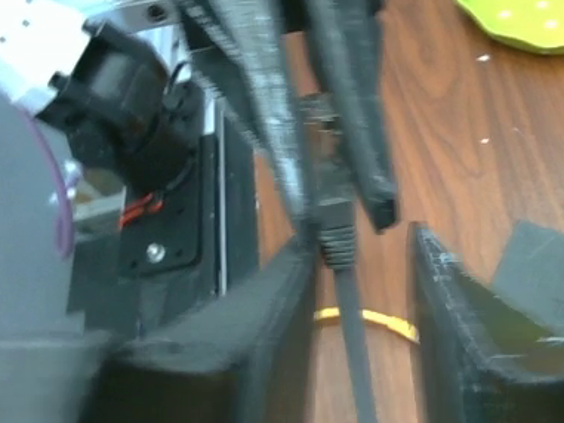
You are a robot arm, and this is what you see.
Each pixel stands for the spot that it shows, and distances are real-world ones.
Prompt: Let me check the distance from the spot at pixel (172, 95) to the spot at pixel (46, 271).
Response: 19.3 centimetres

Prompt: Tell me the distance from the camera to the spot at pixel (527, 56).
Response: 46.7 centimetres

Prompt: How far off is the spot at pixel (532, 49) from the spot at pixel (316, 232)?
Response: 40.6 centimetres

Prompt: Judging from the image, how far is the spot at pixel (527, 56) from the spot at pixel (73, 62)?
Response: 35.5 centimetres

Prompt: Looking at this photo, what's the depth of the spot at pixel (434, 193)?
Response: 43.9 centimetres

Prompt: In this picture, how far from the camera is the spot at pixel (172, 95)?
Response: 57.9 centimetres

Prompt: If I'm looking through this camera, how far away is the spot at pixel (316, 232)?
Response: 13.1 centimetres

